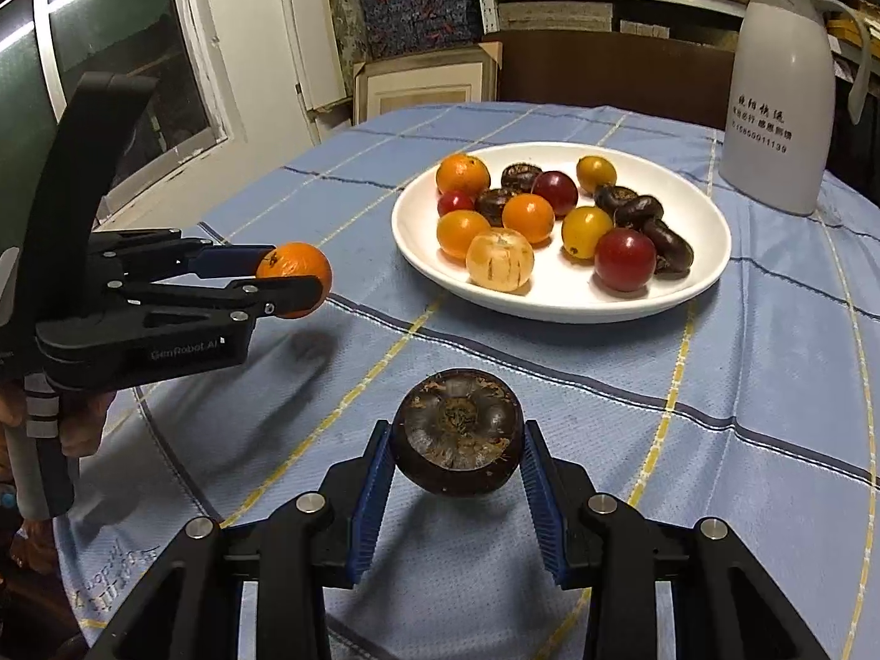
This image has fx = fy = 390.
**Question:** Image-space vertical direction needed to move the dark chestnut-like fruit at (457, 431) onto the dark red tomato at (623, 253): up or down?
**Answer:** Up

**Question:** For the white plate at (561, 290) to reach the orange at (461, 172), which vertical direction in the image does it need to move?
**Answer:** Up

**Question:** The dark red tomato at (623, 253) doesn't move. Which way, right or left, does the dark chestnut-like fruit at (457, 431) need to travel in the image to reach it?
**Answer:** Right

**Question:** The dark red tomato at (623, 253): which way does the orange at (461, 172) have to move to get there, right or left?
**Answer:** Right

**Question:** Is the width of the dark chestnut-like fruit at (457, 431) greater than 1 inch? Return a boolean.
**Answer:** True

